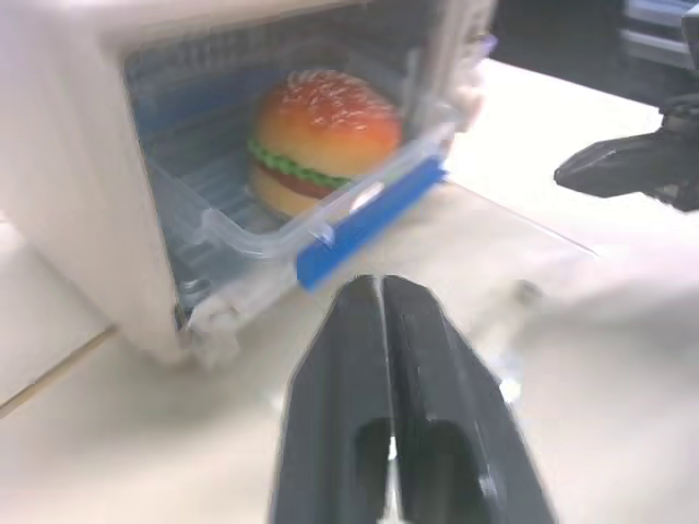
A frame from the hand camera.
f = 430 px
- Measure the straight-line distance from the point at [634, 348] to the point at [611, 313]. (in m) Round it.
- Looks like 0.03 m.
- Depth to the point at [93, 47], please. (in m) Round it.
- Somewhere near 0.12 m.
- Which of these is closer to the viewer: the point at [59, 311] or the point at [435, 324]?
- Going with the point at [435, 324].
